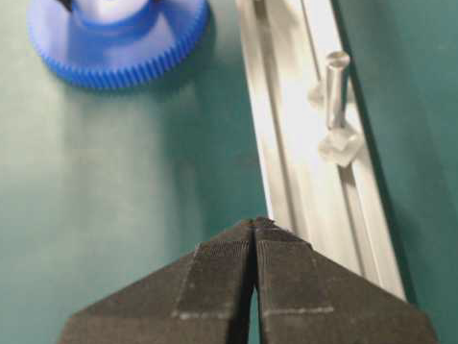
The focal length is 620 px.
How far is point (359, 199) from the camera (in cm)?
34.2
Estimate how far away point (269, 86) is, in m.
0.376
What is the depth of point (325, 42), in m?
0.385
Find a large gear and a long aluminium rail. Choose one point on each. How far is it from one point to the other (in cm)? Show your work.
Large gear: pixel (118, 48), depth ~ 40.4 cm
Long aluminium rail: pixel (281, 162), depth ~ 35.7 cm
Offset in the image plane ~ 13.1 cm
Depth offset = 40.4 - 35.7 = 4.7 cm
Total distance = sqrt(offset in the image plane**2 + depth offset**2) = sqrt(13.1**2 + 4.7**2) = 13.9 cm
